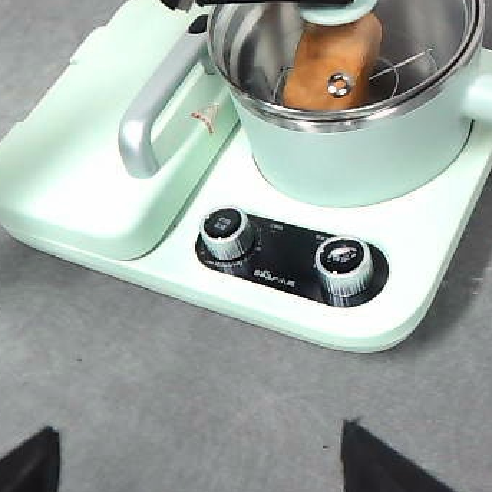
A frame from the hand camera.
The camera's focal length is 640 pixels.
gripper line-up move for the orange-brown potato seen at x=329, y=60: 8.1 centimeters to the right, then 6.0 centimeters up
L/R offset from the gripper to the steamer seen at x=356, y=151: 9.5 centimeters to the right
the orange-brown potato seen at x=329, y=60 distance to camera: 39.8 centimeters
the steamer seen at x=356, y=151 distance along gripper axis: 28.6 centimeters
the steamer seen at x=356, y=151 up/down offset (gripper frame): 1.1 centimeters up
